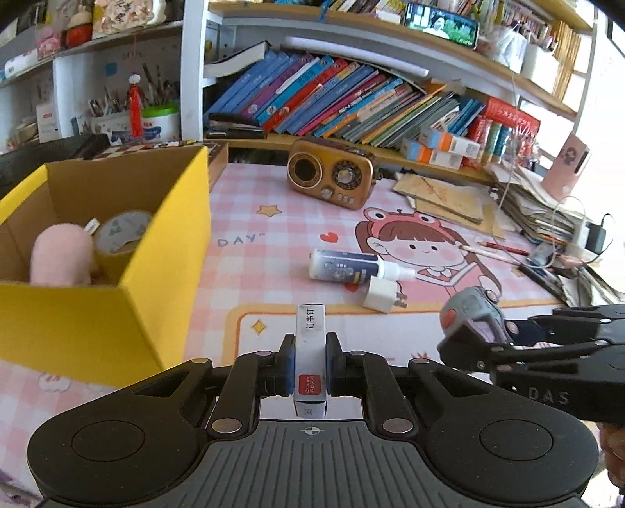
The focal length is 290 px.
What's the depth to point column 215, row 162 in inches?
Depth: 17.6 inches.

Ranking point column 491, row 272 and point column 518, row 103 by distance from the camera, which comes out farther?
Point column 518, row 103 lies farther out.

Give me the depth of point column 406, row 89. Give it in inches.
It's about 21.3 inches away.

What is the distance between point column 147, row 294 and point column 299, row 353, measured point to point in inches?
It comes to 3.7 inches.

How much is the distance from point column 518, row 103 to point column 406, row 89 in inches?
Estimated: 20.8 inches.

